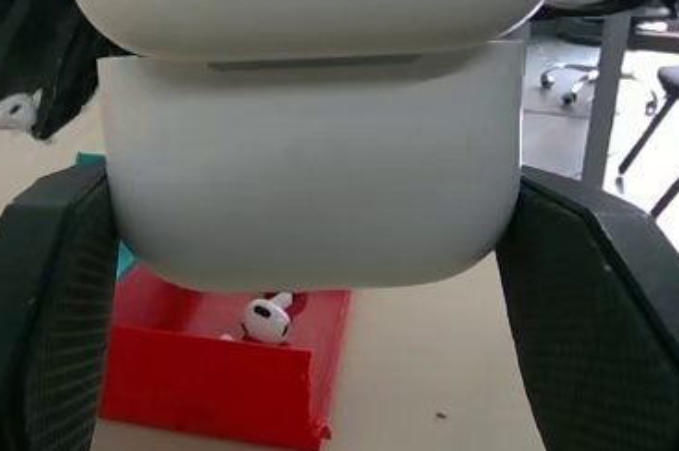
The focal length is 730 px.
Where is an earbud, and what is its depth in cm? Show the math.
Location: (265, 318)
Opposite edges: (243, 317), (289, 317)
Span in the image = 289 − 243 = 46 px
Actual span ≈ 1.7 cm
Distance = focal length × actual span / span in the image = 730 × 1.7 / 46 = 27.0 cm
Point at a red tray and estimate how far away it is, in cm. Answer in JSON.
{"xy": [187, 398], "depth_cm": 24.9}
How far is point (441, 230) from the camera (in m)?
0.085
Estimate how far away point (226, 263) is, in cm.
9.0
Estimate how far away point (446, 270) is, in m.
0.088
